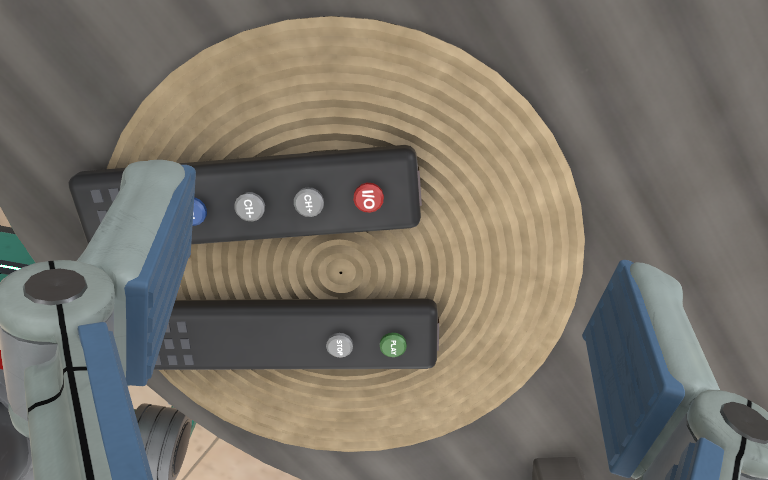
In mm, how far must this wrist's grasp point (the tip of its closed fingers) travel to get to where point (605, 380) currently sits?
47

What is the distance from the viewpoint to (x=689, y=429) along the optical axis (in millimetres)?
93

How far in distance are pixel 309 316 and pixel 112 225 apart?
256 mm

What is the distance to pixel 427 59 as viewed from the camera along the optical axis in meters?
0.304

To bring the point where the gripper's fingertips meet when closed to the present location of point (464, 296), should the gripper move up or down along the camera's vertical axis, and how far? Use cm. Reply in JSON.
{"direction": "down", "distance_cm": 2.7}

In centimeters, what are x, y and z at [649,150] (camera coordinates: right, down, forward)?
(14.6, -4.9, 32.6)

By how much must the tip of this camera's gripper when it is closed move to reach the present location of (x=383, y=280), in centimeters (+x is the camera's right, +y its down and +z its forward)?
(-0.4, 1.8, 23.3)

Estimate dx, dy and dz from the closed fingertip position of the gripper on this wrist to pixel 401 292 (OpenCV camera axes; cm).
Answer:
(0.7, 2.5, 23.6)

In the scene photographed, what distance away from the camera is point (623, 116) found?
318 millimetres

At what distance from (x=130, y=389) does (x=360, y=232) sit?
905 millimetres

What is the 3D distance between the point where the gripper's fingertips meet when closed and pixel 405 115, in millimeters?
203

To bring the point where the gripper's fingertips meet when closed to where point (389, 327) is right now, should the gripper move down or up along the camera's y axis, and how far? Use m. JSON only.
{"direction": "down", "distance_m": 0.045}

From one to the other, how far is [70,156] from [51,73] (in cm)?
4.6

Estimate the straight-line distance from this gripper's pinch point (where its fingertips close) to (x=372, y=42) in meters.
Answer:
0.204

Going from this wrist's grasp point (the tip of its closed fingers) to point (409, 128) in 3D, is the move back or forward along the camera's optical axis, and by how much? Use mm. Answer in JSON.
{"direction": "forward", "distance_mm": 192}

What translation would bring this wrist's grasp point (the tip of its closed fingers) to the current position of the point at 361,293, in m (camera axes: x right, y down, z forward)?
(-0.018, 0.026, 0.238)

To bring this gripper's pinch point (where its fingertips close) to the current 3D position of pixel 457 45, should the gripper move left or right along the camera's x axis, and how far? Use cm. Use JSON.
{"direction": "right", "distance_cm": 3.4}

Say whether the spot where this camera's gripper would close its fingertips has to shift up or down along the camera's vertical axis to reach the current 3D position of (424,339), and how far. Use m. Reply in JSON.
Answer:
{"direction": "down", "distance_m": 0.053}

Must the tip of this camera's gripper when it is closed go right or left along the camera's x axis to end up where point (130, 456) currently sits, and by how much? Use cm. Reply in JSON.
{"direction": "left", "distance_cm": 3.1}

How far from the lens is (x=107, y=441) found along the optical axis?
2.57 inches
